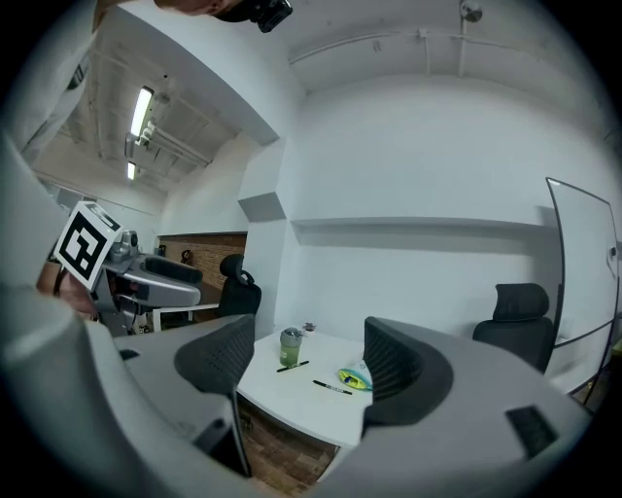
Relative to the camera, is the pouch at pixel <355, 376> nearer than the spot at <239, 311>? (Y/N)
Y.
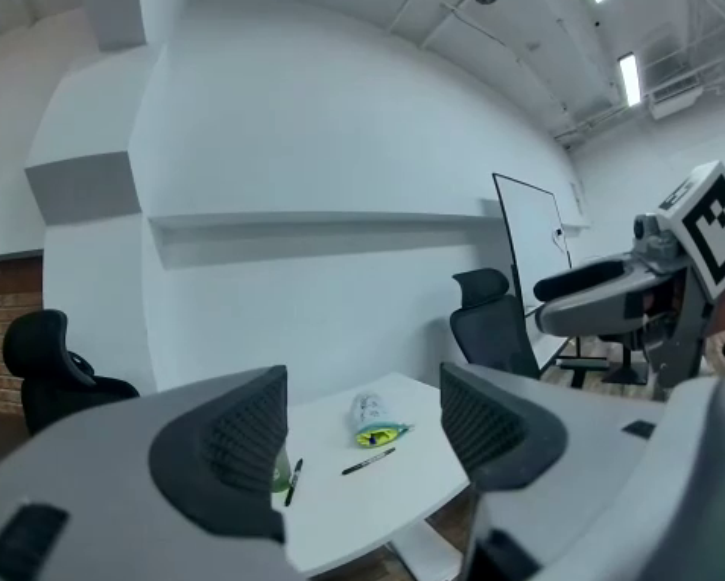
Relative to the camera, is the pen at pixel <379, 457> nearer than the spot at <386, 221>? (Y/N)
Y.
